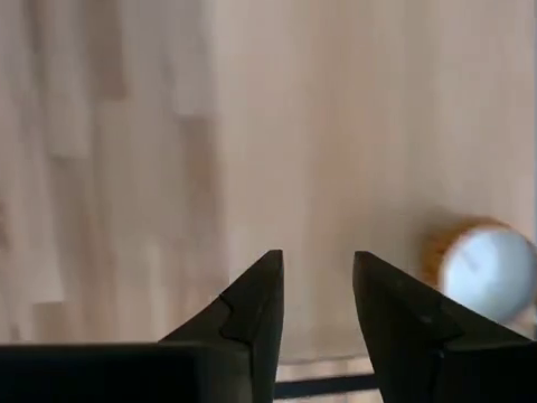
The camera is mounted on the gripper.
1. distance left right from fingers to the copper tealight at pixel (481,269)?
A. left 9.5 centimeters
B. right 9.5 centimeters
B
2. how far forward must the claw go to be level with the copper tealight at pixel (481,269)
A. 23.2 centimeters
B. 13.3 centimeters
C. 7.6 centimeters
C
